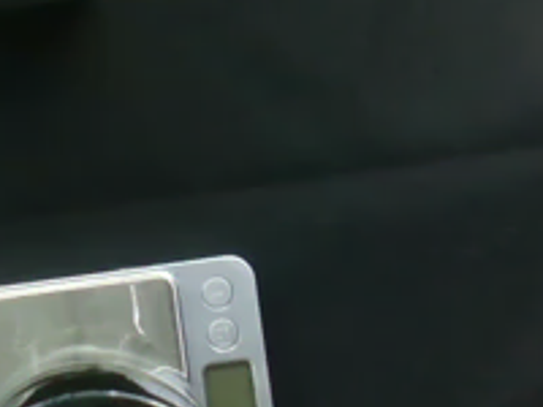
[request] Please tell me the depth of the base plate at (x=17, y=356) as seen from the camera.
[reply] about 360 mm
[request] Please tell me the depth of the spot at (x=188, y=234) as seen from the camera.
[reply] about 380 mm
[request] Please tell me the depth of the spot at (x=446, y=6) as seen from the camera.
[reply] about 392 mm
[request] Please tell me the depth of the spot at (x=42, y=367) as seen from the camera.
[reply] about 361 mm
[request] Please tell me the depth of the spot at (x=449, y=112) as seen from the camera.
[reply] about 392 mm
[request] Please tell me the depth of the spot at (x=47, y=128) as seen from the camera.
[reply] about 373 mm
